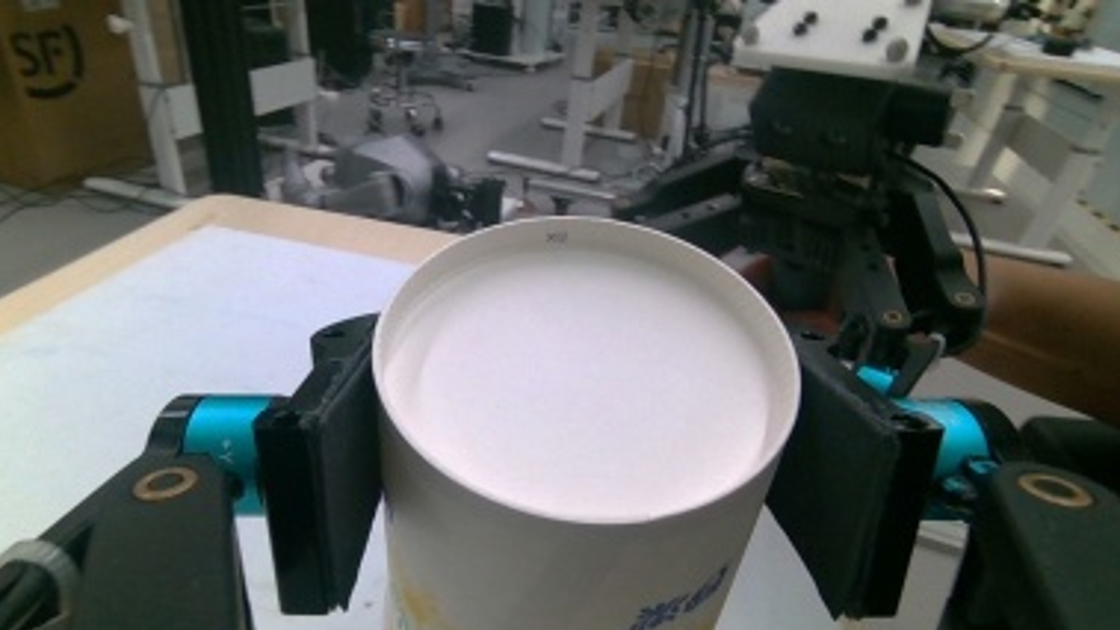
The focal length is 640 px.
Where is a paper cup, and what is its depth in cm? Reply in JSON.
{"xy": [589, 377], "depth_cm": 9.1}
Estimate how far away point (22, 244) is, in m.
1.847
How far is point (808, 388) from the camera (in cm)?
8.9
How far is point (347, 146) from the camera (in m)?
2.018
